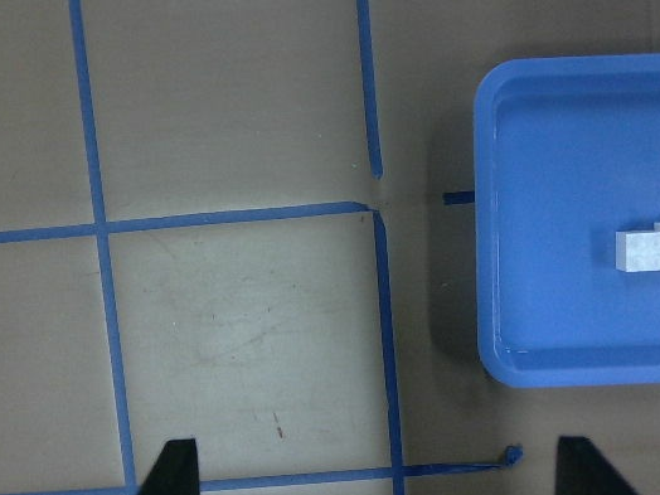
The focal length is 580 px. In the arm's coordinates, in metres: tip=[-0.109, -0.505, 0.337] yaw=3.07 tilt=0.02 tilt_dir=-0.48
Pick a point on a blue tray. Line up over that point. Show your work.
Blue tray: pixel (596, 149)
Where the gripper would land: (355, 260)
Gap right in the picture: about 0.205 m
Gap up in the picture: about 0.094 m
Picture right, in the arm's axes = (cos(yaw), sin(yaw)) = (cos(3.07), sin(3.07)) = (-0.997, 0.072)
Picture up, in the arm's axes = (-sin(yaw), cos(yaw)) = (-0.072, -0.997)
Move = gap right * picture right + gap up * picture up = 0.205 * (-0.997, 0.072) + 0.094 * (-0.072, -0.997) = (-0.211, -0.079) m
Goal = tip + move = (-0.109, -0.505) + (-0.211, -0.079) = (-0.320, -0.584) m
Length of the move = sqrt((-0.211)^2 + (-0.079)^2) = 0.225 m
Lined up to begin with (within 0.02 m)? 0.225 >= 0.02, so no
